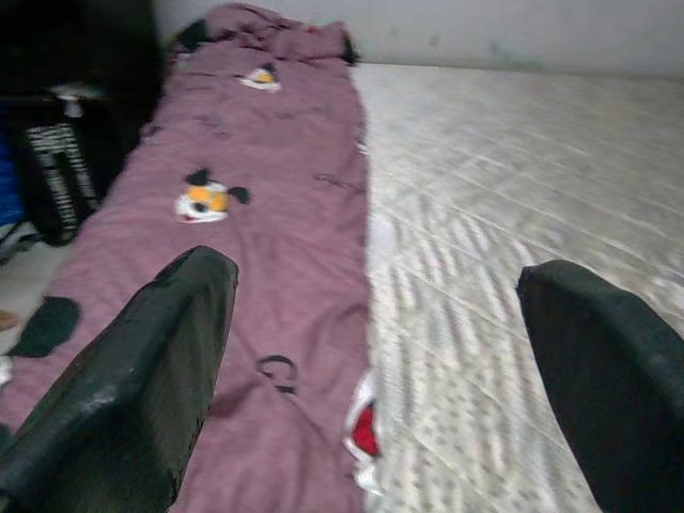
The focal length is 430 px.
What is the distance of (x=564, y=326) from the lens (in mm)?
83

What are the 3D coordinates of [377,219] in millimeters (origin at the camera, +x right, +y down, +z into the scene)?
(55, -55, 707)

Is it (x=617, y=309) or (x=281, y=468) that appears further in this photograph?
(x=281, y=468)

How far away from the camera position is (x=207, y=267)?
87 mm

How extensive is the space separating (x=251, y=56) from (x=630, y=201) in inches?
35.51

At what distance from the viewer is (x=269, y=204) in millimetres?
675

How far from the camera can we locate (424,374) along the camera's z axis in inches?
19.64

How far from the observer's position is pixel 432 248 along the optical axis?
660 millimetres

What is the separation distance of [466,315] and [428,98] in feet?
2.282

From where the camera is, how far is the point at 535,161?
2.887ft

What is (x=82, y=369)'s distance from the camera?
0.189 ft

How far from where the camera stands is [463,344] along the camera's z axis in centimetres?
53.3

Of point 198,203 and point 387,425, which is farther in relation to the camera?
point 198,203

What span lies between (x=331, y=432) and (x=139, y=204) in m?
0.476

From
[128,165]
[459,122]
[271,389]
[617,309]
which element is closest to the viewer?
[617,309]

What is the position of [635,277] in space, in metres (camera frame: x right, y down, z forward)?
(0.426, 0.035, 0.637)

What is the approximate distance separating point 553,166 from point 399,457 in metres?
0.685

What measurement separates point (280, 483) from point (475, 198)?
578 millimetres

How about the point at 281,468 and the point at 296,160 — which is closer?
the point at 281,468

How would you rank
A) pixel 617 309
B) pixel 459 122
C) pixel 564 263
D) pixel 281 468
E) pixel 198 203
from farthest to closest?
pixel 459 122 → pixel 198 203 → pixel 281 468 → pixel 564 263 → pixel 617 309

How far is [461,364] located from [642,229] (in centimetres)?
45.7

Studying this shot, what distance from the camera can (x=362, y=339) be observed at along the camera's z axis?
1.620 feet

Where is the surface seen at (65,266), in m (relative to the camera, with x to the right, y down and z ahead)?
(-0.374, 0.018, 0.583)
